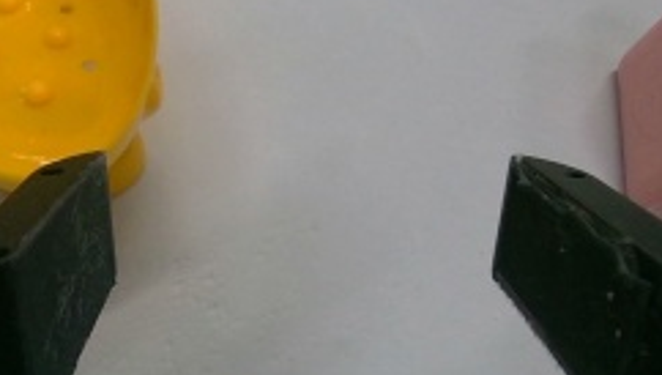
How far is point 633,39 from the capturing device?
278 mm

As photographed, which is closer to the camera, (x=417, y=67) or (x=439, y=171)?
(x=439, y=171)

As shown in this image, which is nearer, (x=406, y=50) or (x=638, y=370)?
(x=638, y=370)

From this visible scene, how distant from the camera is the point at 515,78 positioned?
0.246 meters

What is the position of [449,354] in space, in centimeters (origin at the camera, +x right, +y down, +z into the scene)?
(3.5, 4.9, 17.8)

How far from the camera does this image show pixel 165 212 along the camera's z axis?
6.94 inches

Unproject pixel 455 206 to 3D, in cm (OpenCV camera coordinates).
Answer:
(4.1, 0.7, 20.6)

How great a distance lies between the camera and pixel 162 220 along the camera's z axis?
0.175 meters

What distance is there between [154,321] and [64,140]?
0.054 meters

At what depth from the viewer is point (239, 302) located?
0.168 metres

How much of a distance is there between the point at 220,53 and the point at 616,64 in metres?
0.169

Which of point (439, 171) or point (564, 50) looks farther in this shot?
point (564, 50)

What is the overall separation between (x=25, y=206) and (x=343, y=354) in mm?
109

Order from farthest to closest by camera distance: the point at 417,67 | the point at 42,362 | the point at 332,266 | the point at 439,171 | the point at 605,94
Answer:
the point at 605,94 > the point at 417,67 > the point at 439,171 > the point at 332,266 > the point at 42,362

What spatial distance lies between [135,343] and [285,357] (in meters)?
0.042

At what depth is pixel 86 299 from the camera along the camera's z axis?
0.300 ft

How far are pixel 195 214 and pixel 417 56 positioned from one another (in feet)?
0.369

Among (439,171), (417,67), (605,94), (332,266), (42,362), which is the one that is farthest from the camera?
(605,94)

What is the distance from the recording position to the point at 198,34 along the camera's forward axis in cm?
21.5

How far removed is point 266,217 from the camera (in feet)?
0.605

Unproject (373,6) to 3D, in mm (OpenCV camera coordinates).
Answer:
(16, -73, 246)

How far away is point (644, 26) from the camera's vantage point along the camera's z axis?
0.285 metres

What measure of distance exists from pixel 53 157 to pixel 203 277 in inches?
2.10
